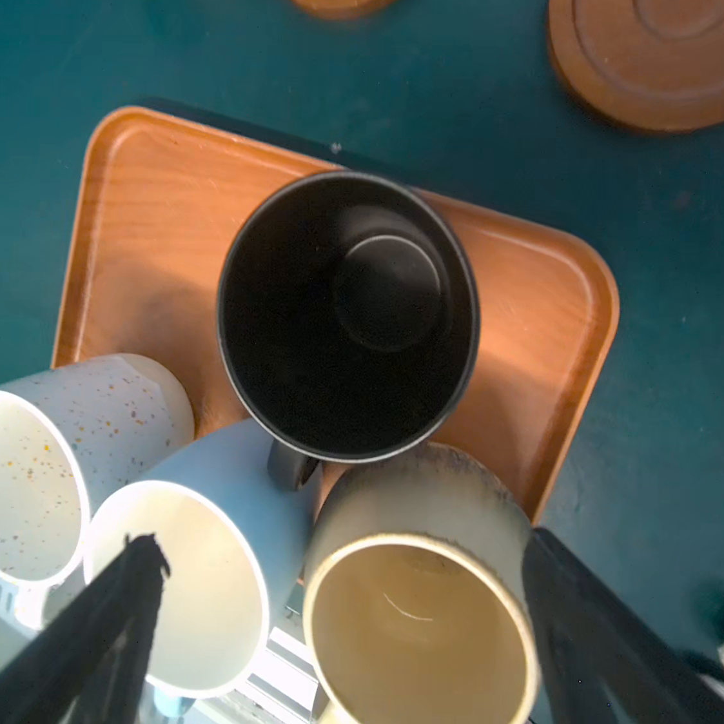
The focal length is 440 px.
What forward distance along the gripper's pointing direction separates the fingertips from the speckled cup at x=21, y=498? I need it in m. Answer in JSON. -> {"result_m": 0.107}
Report the distance the brown coaster at x=683, y=37 lies ahead of the fingertips along the gripper's heading. I need it in m. Answer in JSON. -> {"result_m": 0.153}
Before approaching the brown coaster at x=683, y=37, how far must I move horizontally and vertically to be lined up? I need it in m. Answer in JSON. Use signs: + is right and down. -> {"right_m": 0.154, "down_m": -0.102}
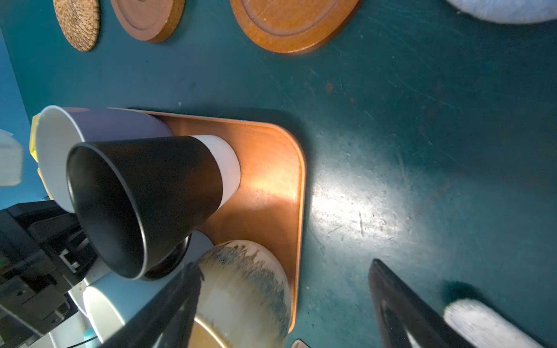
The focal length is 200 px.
What forward distance along the gripper's pointing direction separates the fingertips from the brown wooden coaster at x=287, y=25? I need it in m. Answer in JSON. -> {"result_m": 0.108}
Report the distance the speckled cup lies ahead of the fingertips along the gripper's heading. I need it in m. Answer in JSON. -> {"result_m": 0.017}
Before approaching the speckled cup, how far must I move horizontally and vertically to be lined up? I need it in m. Answer in JSON. Use signs: + is right and down. -> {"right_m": -0.023, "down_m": 0.056}
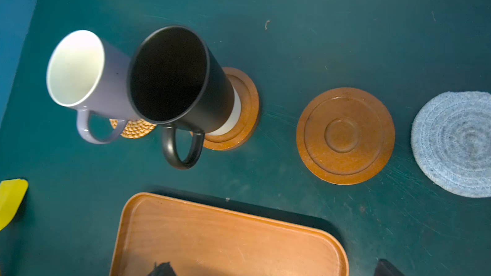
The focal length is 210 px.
What forward distance along the gripper's pointing direction separates the fingertips from the brown wooden coaster at x=229, y=141? I need it in m. Answer in JSON. -> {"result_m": 0.196}
